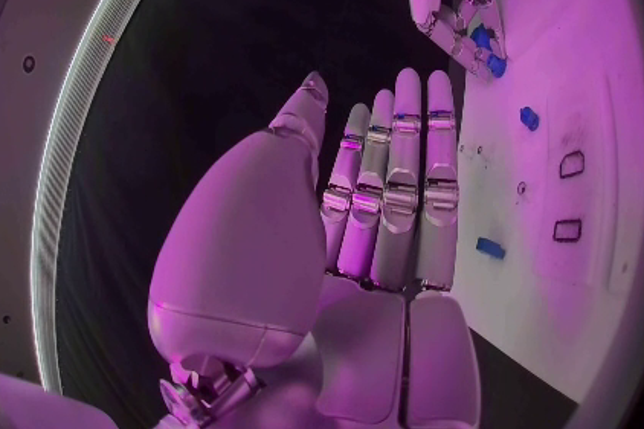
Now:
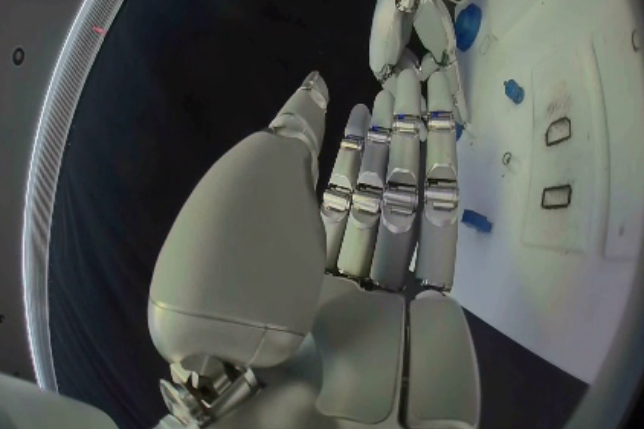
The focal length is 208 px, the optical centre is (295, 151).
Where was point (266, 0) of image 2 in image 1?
[275, 11]
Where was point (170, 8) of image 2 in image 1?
[179, 18]
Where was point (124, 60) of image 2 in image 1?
[133, 69]
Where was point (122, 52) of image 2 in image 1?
[132, 62]
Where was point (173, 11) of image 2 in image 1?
[182, 21]
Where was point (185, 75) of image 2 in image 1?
[195, 86]
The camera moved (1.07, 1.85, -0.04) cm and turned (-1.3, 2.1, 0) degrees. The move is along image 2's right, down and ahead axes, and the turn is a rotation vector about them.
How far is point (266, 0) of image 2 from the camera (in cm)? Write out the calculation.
In image 1: (275, 11)
Lens distortion: too large to triangulate
Estimated depth ≈ 71.1 cm
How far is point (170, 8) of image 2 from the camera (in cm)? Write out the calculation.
In image 1: (179, 18)
Lens distortion: too large to triangulate
Estimated depth ≈ 81.2 cm
